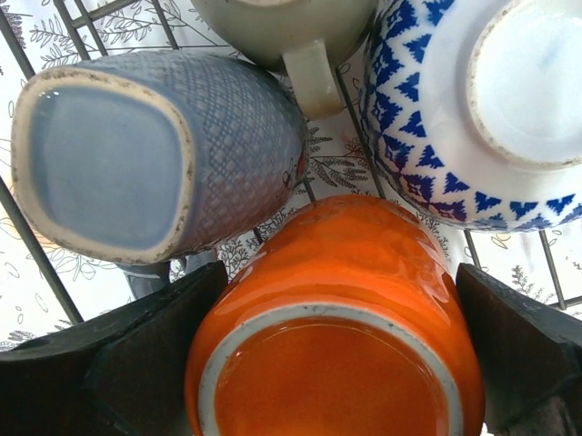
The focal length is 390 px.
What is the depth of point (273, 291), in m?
0.09
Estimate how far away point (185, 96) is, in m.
0.09
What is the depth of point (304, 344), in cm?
8.3
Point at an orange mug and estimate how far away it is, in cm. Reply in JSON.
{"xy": [331, 353], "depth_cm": 8.3}
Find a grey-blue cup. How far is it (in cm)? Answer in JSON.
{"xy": [160, 135], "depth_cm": 8.1}
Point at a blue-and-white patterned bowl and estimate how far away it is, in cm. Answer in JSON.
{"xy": [524, 91], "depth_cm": 10.6}
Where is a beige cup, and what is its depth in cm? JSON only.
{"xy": [299, 36], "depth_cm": 11.4}
